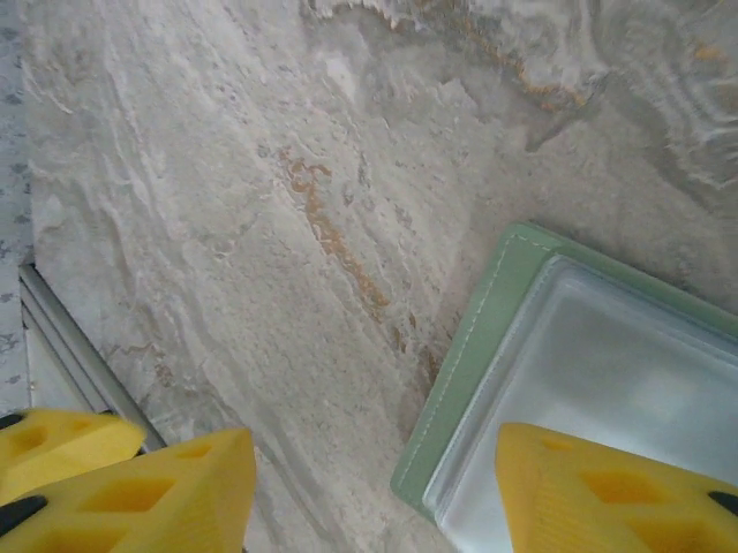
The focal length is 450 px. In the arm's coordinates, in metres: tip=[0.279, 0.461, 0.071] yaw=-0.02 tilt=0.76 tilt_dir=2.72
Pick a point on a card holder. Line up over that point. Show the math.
Card holder: pixel (462, 368)
Spot straight below the gripper: (475, 382)
Error right in the image ≈ -0.005 m
Error up in the image ≈ 0.003 m
Image right, in the arm's axes = (cos(yaw), sin(yaw)) = (cos(-0.02), sin(-0.02)) = (1.000, -0.020)
Image up, in the arm's axes = (-sin(yaw), cos(yaw)) = (0.020, 1.000)
Move = error right × image right + error up × image up = -0.005 × (1.000, -0.020) + 0.003 × (0.020, 1.000) = (-0.005, 0.003) m
Goal = tip + move = (0.279, 0.461) + (-0.005, 0.003) = (0.274, 0.464) m
Distance to move = √((-0.005)² + 0.003²) = 0.006 m
Lined up to begin with (within 0.02 m)? 0.006 < 0.02, so yes
